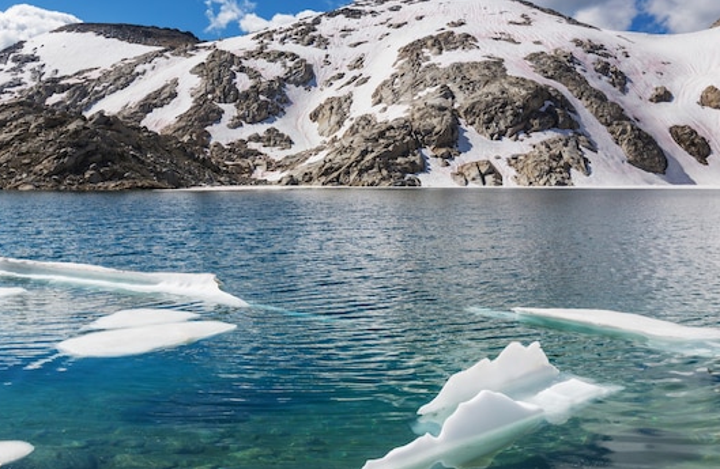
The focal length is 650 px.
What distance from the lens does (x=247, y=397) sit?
575 inches

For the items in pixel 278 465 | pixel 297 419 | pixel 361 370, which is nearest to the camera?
pixel 278 465

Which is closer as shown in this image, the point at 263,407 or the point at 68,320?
the point at 263,407

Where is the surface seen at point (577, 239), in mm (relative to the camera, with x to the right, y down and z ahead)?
(15488, 393, 46047)

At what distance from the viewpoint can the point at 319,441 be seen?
12194 mm

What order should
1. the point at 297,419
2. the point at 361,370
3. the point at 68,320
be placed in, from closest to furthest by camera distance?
the point at 297,419 < the point at 361,370 < the point at 68,320

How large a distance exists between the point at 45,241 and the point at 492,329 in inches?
1477

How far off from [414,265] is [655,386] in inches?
797

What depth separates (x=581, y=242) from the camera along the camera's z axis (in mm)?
44423

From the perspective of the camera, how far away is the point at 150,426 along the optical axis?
42.5ft

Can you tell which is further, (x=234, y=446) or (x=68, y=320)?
(x=68, y=320)

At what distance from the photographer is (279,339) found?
20002 millimetres

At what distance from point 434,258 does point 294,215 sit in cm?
3442

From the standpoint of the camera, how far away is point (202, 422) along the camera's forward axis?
13.1 m

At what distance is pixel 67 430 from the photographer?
12764 millimetres

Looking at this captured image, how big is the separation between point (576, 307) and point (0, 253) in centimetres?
3447

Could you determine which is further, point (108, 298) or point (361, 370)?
point (108, 298)

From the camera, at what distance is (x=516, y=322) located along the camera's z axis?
21915mm

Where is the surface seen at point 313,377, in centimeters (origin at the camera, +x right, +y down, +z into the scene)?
(-115, 356, 1617)

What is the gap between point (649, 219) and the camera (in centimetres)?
6378

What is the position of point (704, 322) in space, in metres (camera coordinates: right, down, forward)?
(11.50, 2.96, 21.61)

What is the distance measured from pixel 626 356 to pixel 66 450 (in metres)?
14.1

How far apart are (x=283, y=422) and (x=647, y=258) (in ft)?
97.2
